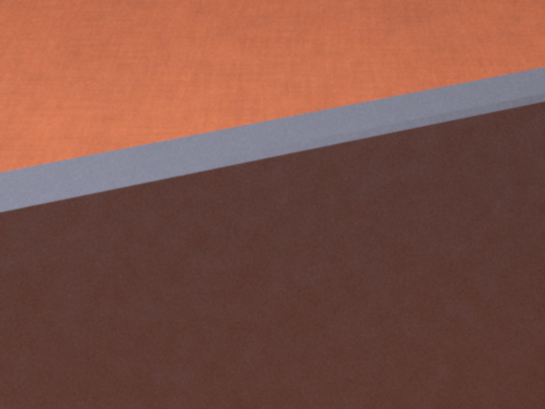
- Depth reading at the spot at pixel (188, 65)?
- That's 74.9 cm.
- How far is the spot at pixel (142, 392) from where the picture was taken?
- That's 23.3 cm.
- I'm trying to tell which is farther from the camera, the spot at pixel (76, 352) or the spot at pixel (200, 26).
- The spot at pixel (200, 26) is further.
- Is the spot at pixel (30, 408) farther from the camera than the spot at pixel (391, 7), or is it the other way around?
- the spot at pixel (391, 7)
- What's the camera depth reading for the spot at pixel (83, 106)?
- 70.0 cm.
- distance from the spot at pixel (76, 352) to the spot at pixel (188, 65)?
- roughly 54.4 cm
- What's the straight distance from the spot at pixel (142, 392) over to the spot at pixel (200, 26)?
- Somewhere around 58.9 cm.
